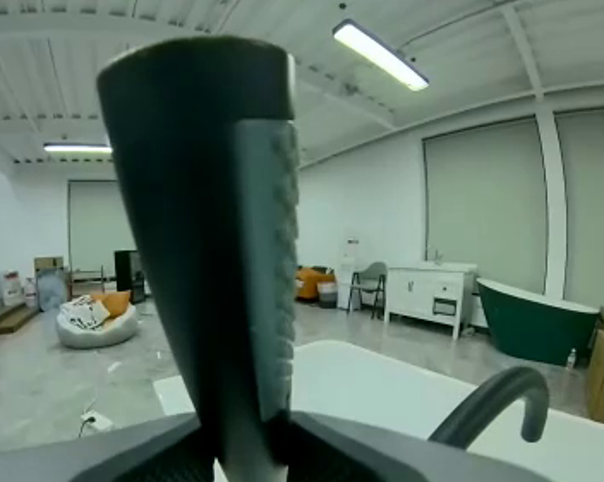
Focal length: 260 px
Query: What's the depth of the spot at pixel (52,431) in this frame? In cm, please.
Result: 77.3 cm from the camera.
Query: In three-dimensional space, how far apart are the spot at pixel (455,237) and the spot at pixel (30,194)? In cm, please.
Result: Best guess: 747.2 cm.
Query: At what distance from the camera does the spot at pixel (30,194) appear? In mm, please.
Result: 3496 mm from the camera.
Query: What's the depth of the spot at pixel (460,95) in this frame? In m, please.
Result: The spot at pixel (460,95) sits about 3.124 m away.
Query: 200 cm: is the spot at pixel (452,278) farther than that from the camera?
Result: yes
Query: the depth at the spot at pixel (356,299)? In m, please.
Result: That's 4.279 m.
